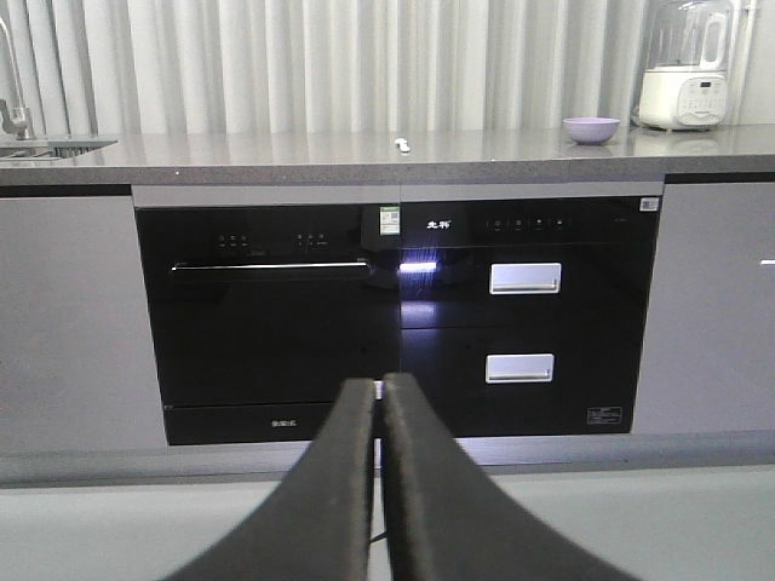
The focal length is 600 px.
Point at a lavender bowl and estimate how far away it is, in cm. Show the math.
Location: (592, 128)
Endpoints: (567, 131), (616, 131)
Apparent size = 616 − 567 = 49 px
Real size ≈ 11.4 cm
Distance = focal length × real size ÷ apparent size = 600 × 11.4 ÷ 49 = 139.6 cm
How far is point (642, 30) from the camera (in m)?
1.80
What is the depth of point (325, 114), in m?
1.89
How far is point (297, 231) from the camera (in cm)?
133.0
